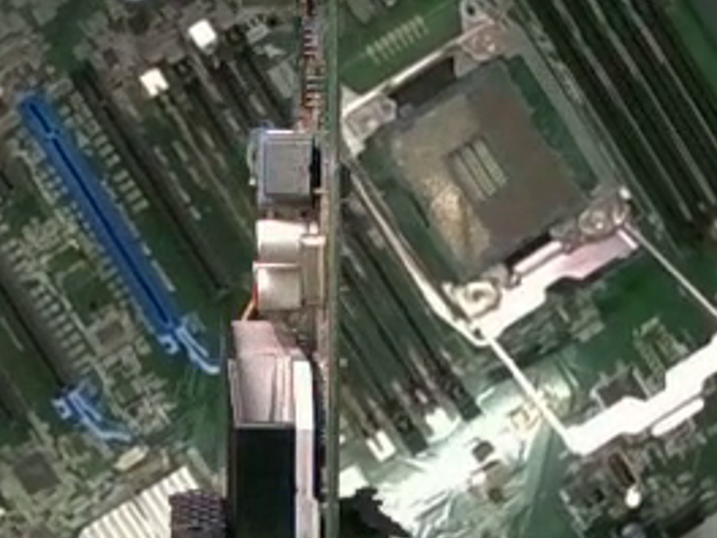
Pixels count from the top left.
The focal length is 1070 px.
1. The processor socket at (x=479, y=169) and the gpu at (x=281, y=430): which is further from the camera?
Probably the processor socket.
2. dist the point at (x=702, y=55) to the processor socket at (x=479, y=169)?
Just about 85 millimeters.
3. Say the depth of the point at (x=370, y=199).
364 millimeters or so.
